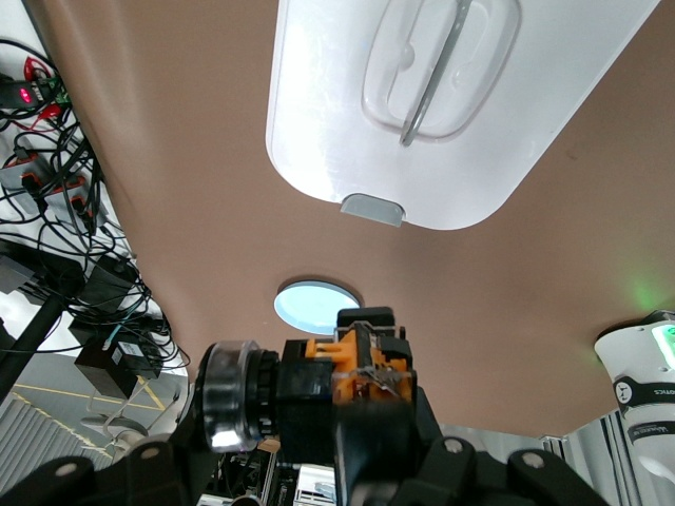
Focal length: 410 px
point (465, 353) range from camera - 0.937 m.
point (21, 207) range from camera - 0.713 m.
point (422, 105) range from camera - 0.285 m.
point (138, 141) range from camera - 0.586 m.
